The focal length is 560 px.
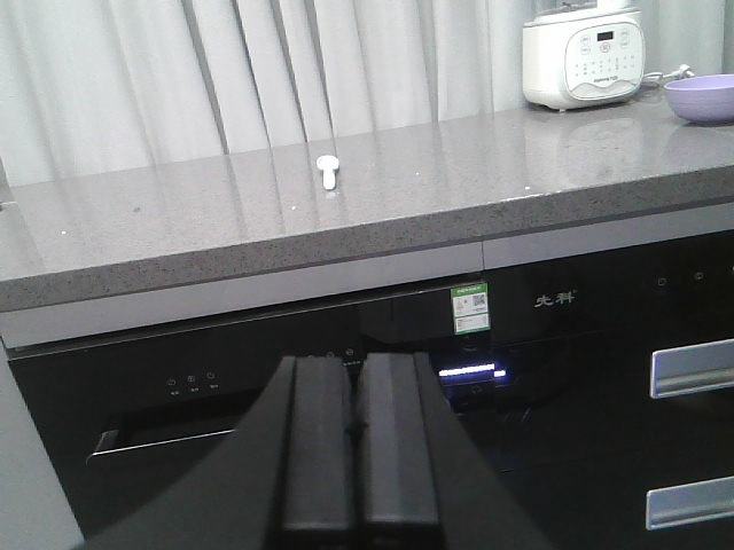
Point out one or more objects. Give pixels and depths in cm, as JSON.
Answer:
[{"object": "spoon", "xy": [329, 172], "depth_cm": 85.9}, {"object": "bowl", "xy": [700, 96], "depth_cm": 80.7}]

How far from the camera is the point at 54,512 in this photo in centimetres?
76.6

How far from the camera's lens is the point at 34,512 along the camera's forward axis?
76.3 centimetres

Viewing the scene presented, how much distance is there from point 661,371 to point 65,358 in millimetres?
764

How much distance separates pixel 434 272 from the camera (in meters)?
0.697

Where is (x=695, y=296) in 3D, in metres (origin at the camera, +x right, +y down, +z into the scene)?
(0.437, 0.057, 0.732)

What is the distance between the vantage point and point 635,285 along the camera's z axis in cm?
72.3

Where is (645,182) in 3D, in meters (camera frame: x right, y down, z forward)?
(0.336, -0.080, 0.659)

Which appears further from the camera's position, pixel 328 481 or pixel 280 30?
pixel 280 30

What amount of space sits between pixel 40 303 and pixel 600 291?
683 millimetres

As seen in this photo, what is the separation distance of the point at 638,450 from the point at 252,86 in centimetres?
98.1

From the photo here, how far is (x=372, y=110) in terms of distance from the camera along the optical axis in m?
1.265

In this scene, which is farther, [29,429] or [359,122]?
[359,122]

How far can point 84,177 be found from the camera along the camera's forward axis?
126.1 centimetres

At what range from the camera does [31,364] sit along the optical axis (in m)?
0.693

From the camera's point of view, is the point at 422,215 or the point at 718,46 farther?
the point at 718,46

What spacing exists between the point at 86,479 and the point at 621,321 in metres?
0.726

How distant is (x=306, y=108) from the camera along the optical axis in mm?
1235
